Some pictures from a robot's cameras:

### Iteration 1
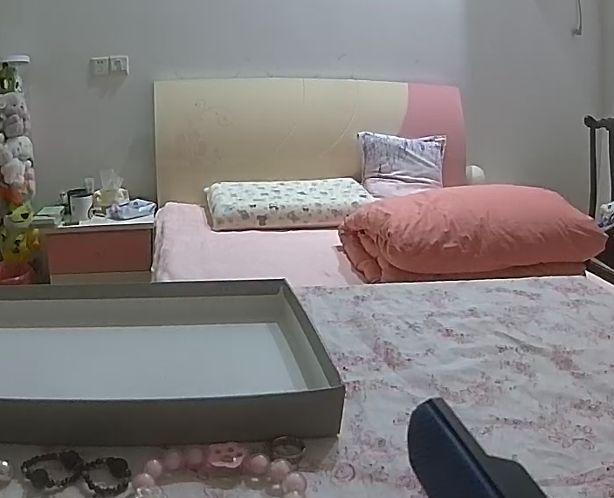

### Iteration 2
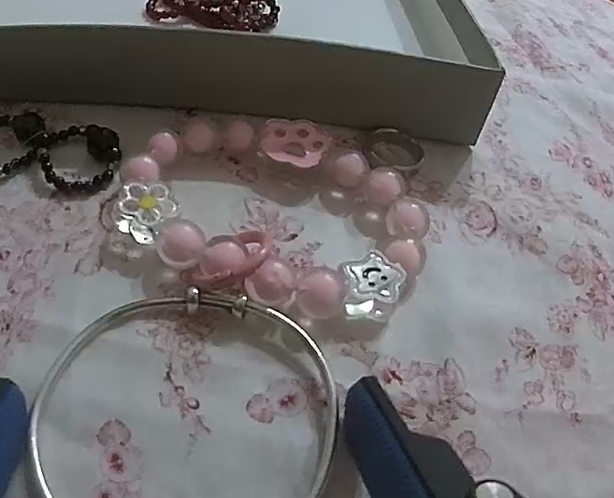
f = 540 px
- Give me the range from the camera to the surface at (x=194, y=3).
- ~0.22 meters
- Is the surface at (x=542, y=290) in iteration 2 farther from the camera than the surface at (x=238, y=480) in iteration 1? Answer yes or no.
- no
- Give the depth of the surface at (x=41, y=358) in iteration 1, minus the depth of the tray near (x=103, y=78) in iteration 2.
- 0.22 meters
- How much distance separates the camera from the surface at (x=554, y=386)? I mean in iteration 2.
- ~0.14 meters
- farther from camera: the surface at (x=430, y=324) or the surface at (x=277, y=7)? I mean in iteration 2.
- the surface at (x=277, y=7)
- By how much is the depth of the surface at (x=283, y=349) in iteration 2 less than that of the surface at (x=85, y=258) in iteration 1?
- 1.91 meters
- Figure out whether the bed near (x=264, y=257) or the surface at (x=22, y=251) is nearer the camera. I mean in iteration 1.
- the bed near (x=264, y=257)
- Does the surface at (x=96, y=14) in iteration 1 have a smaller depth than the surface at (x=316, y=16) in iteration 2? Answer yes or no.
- no
